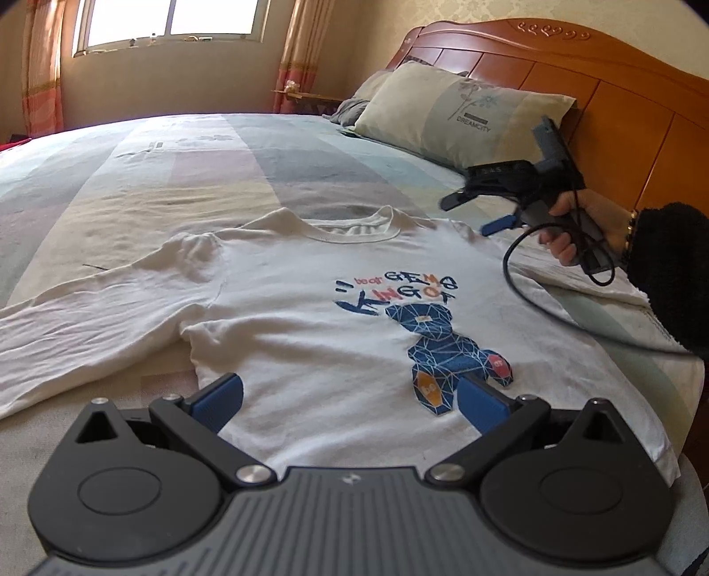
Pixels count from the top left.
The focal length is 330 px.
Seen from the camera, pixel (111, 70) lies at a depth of 53.6 inches.
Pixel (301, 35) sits 66.3 inches from the camera.
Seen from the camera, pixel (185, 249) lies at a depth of 12.3 inches.
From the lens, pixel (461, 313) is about 12.8 inches away.
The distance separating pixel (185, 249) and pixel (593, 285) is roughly 23.6 inches.
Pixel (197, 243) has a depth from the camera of 12.8 inches.
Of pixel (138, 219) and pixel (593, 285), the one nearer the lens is pixel (138, 219).
